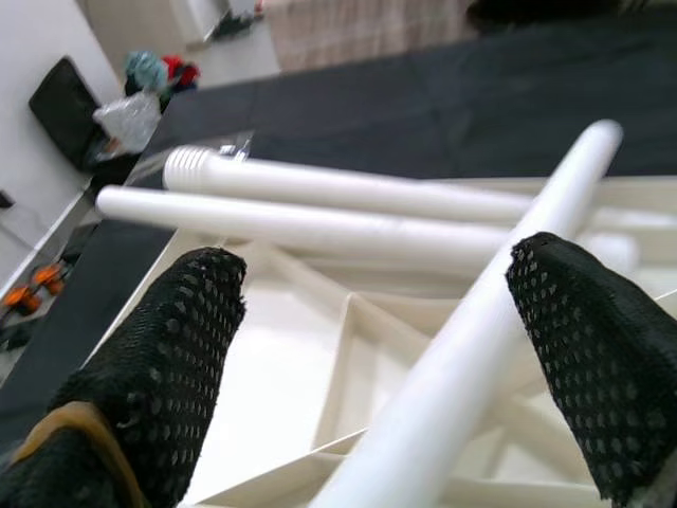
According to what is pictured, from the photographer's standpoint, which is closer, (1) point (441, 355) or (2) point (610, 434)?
(2) point (610, 434)

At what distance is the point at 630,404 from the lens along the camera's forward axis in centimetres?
6.2

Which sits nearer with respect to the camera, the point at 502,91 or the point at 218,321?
the point at 218,321

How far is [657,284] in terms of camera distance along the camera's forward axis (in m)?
0.25

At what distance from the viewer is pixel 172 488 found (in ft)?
0.21

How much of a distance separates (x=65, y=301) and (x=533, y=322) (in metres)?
0.37

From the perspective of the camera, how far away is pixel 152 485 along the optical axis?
6.1 centimetres

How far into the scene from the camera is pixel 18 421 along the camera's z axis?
0.896 ft

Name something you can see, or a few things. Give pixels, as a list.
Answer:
- sloping leg [497, 316]

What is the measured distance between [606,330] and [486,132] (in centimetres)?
39.7

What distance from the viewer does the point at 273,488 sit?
0.20 metres

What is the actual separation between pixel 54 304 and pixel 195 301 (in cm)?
34.5

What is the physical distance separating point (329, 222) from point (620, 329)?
224 mm

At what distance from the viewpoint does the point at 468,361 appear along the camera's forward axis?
0.547 feet

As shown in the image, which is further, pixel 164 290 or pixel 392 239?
pixel 392 239

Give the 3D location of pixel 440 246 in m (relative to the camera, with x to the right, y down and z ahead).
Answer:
(0.062, -0.001, 0.259)

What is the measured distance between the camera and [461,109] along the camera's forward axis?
0.47 metres

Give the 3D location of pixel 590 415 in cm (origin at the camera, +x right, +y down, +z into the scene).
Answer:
(4.2, 2.8, 7.1)
